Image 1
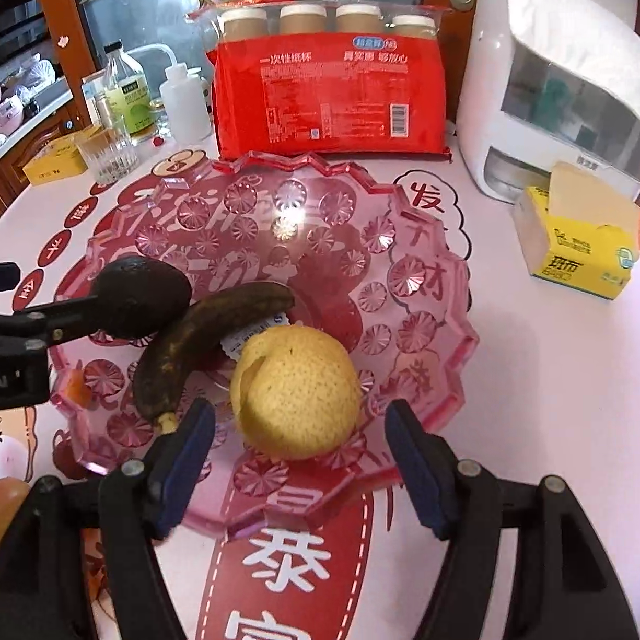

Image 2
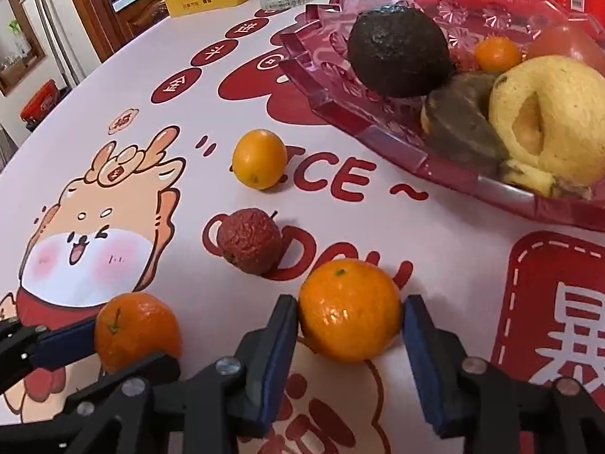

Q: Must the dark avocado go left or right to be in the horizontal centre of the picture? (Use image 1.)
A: right
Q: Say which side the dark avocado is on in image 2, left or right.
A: right
